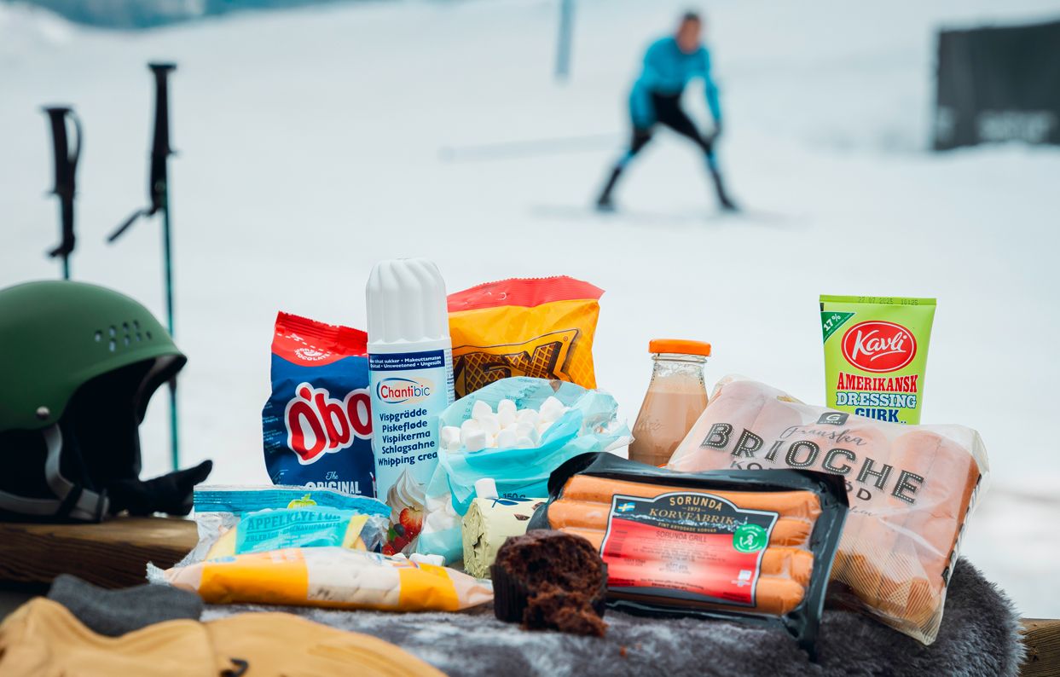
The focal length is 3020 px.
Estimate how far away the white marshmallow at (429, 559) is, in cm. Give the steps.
Opposite edges: (408, 556), (445, 562)
Actual span ≈ 2.6 cm
Span in the image = √((445 - 408)² + (562 - 556)²) = 37 px
Depth = focal length · actual span / span in the image = 3020 · 2.6 / 37 = 212.2 cm
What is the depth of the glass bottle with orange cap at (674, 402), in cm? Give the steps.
Opposite edges: (685, 339), (660, 466)
Actual span ≈ 9.3 cm
Span in the image = √((685 - 660)² + (466 - 339)²) = 129 px
Depth = focal length · actual span / span in the image = 3020 · 9.3 / 129 = 217.7 cm
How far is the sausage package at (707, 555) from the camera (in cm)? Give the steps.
Opposite edges: (535, 509), (830, 575)
Actual span ≈ 20.2 cm
Span in the image = √((830 - 535)² + (575 - 509)²) = 302 px
Depth = focal length · actual span / span in the image = 3020 · 20.2 / 302 = 202.0 cm
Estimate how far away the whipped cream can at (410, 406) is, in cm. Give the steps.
Opposite edges: (395, 259), (412, 548)
Actual span ≈ 20.7 cm
Span in the image = √((412 - 395)² + (548 - 259)²) = 289 px
Depth = focal length · actual span / span in the image = 3020 · 20.7 / 289 = 216.3 cm
